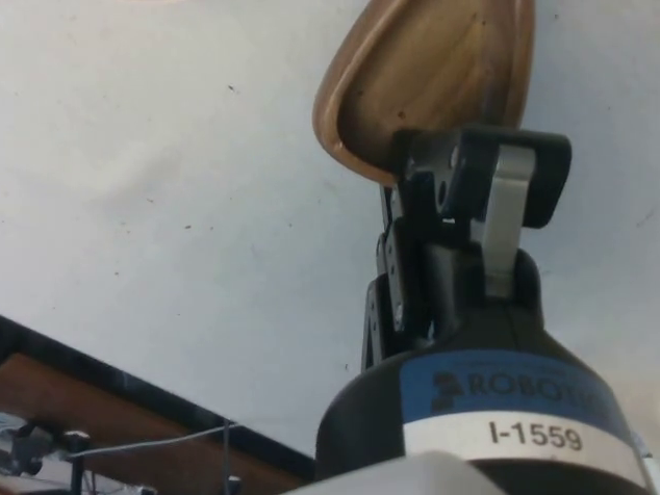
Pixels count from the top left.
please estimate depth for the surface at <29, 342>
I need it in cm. 83.6
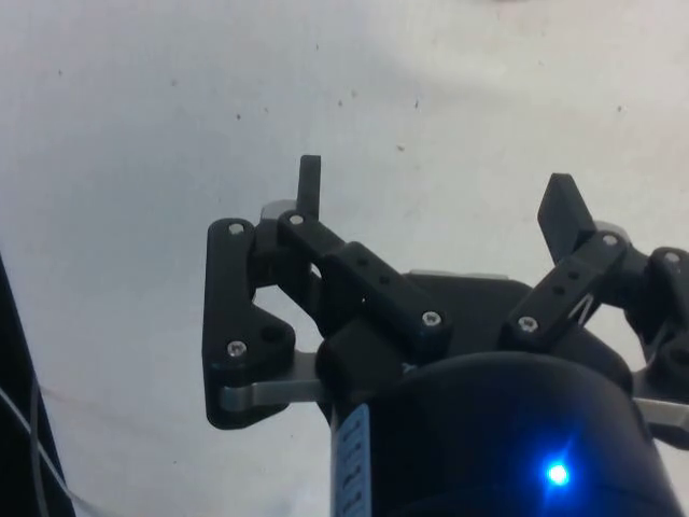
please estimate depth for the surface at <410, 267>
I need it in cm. 50.7
